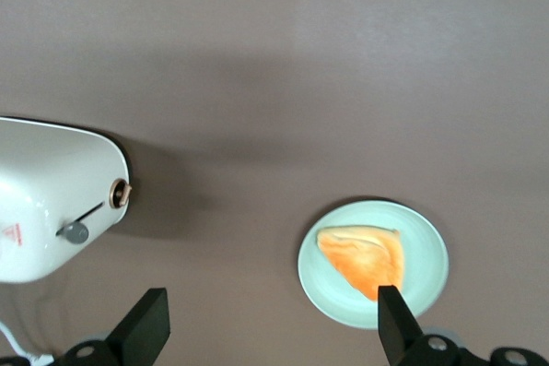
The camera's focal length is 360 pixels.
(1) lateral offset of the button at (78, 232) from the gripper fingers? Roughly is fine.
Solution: left 8 in
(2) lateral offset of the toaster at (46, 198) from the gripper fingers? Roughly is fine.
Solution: left 9 in
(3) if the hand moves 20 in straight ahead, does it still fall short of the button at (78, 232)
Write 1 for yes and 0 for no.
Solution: 0
